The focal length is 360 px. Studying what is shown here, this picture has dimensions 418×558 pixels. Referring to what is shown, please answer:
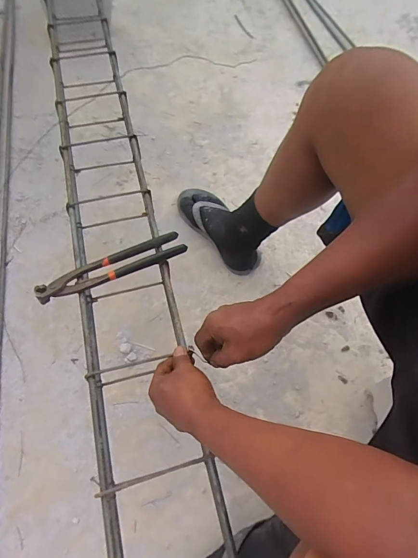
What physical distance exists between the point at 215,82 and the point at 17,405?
103.1 centimetres

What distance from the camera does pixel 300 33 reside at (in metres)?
1.30

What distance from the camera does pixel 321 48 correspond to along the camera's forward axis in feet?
4.22

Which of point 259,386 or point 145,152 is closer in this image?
point 259,386

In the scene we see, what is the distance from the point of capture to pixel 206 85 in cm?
112.4

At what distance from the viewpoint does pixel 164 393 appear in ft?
1.35

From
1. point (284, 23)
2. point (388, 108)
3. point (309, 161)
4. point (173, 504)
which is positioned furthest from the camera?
point (284, 23)

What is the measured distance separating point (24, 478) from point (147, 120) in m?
0.90

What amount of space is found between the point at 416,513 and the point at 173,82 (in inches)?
48.30

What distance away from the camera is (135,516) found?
1.936 ft

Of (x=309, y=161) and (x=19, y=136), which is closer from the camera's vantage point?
(x=309, y=161)

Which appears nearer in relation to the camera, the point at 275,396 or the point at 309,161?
the point at 309,161

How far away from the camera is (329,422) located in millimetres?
674

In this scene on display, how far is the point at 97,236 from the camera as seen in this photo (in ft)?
2.79

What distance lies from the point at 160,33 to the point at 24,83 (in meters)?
0.48

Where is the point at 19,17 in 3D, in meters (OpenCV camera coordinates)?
(-0.696, -0.962, 1.340)

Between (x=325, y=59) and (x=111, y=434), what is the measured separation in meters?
1.35

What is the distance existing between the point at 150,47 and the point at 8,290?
0.99 m

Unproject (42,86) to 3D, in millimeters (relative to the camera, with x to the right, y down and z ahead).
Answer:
(-520, -600, 1134)

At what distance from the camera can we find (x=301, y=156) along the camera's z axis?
0.49 metres

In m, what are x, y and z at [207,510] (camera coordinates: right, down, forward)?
(-0.003, 0.383, 0.603)

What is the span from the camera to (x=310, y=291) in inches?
14.54

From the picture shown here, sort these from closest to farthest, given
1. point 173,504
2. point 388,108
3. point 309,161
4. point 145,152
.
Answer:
1. point 388,108
2. point 309,161
3. point 173,504
4. point 145,152
